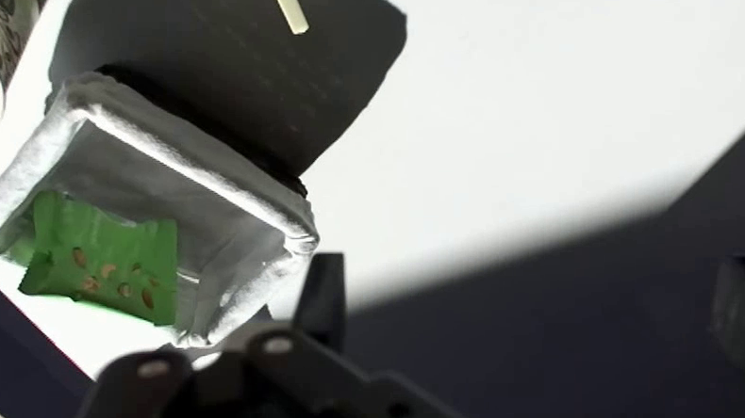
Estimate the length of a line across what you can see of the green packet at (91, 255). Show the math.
Actual span ~ 9.9 cm
Opposite edges: (33, 241), (178, 276)
Apparent span = sqrt((178 - 33)**2 + (276 - 241)**2) = 149 px
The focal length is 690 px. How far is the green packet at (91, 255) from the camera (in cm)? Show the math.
Distance from the camera = focal length * actual span / apparent span = 690 * 9.9 / 149 = 45.8 cm
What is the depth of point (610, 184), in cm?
56.9
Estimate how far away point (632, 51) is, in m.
0.499
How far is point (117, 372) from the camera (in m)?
0.107
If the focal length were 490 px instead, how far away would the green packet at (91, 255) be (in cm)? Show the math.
Distance from the camera = focal length * actual span / apparent span = 490 * 9.9 / 149 = 32.6 cm
